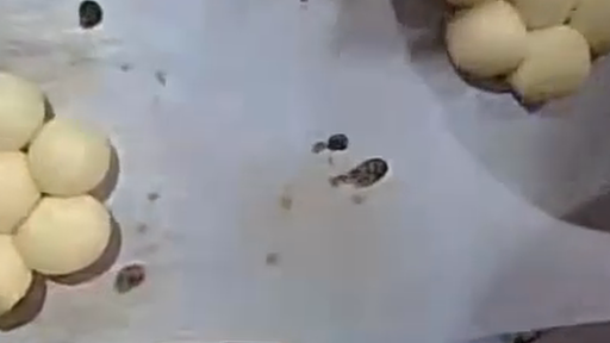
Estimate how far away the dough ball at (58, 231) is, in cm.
44.8
